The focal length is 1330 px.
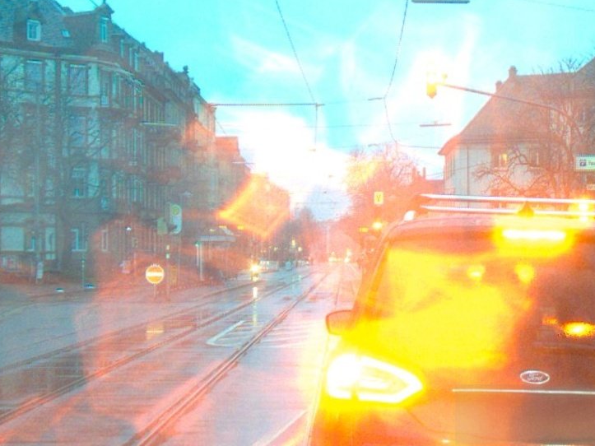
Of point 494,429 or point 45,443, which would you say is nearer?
point 494,429

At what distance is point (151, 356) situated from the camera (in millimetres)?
47340

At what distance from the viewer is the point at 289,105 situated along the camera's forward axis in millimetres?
38987

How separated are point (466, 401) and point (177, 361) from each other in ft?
140

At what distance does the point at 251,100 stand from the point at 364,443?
142ft

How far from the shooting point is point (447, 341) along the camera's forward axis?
5.29 metres

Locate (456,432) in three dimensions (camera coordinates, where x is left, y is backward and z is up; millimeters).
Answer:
(-608, -5055, -768)

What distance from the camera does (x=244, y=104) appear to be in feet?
157

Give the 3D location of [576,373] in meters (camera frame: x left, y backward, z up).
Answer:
(-1.08, -5.05, -0.55)

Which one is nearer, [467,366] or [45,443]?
[467,366]

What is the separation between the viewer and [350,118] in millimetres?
47790

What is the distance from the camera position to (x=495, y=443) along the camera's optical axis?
16.7 feet

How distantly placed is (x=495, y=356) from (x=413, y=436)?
0.44m

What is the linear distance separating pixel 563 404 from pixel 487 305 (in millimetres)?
472

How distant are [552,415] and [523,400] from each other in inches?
5.0

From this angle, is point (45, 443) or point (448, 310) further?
point (45, 443)

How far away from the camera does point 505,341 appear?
515cm

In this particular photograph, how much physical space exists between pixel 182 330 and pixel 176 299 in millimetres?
1082

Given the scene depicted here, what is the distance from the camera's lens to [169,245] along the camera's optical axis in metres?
48.4

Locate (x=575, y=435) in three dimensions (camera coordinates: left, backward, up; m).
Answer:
(-1.08, -5.07, -0.79)

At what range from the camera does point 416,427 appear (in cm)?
509
